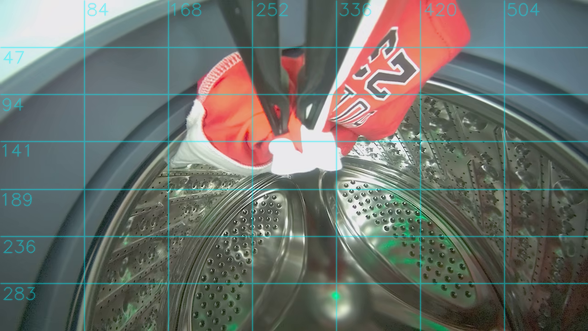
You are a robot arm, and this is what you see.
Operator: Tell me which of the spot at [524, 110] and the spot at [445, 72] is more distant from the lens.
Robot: the spot at [445, 72]
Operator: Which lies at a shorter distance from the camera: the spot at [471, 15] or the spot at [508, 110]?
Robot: the spot at [471, 15]
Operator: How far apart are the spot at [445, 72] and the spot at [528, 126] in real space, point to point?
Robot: ~0.082 m
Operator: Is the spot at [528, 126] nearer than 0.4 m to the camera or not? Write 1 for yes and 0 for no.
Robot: 1
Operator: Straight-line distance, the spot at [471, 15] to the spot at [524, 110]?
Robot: ~0.088 m
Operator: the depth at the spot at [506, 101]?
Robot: ~0.183 m
